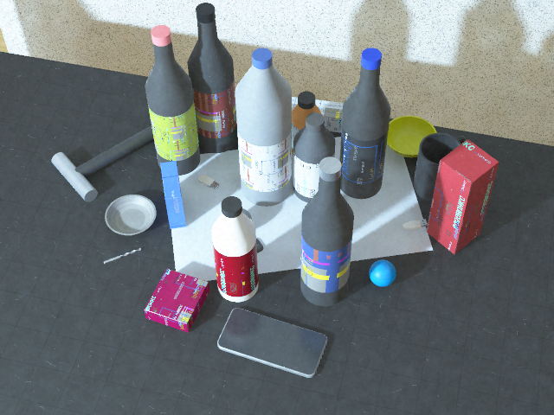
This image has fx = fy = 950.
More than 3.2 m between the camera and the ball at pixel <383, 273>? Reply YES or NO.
NO
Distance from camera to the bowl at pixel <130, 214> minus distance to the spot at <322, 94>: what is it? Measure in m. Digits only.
-0.55
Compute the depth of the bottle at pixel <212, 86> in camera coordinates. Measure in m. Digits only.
1.56
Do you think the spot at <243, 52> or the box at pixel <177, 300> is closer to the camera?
box at pixel <177, 300>
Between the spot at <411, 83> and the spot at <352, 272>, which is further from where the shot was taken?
spot at <411, 83>
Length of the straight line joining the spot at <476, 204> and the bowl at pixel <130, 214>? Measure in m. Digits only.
0.58
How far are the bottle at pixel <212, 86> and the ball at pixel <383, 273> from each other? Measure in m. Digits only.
0.42
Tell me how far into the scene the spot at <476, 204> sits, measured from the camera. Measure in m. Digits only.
1.48
